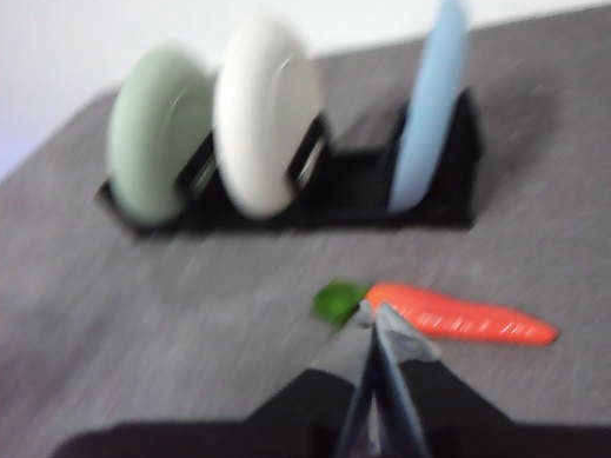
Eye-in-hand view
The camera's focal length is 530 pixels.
[request] How far does the hand have to reach forward to get level with the carrot in cm? Answer in a sentence.
[reply] The approach-axis offset between the TCP and the carrot is 21.7cm.
[request] Left or right: which way must the jaws travel to line up with the carrot? Answer in a sentence.
[reply] The carrot lies to the gripper's right.
